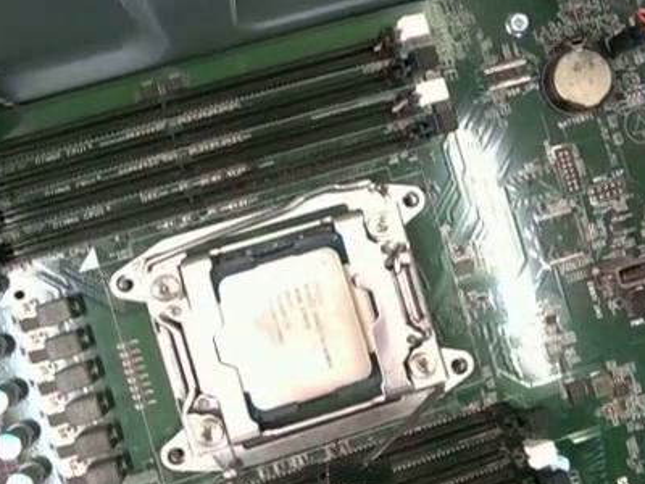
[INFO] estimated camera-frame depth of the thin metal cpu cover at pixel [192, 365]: 20 cm
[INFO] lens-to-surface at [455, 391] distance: 21 cm
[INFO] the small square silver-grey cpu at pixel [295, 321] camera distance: 20 cm
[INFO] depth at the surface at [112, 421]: 20 cm
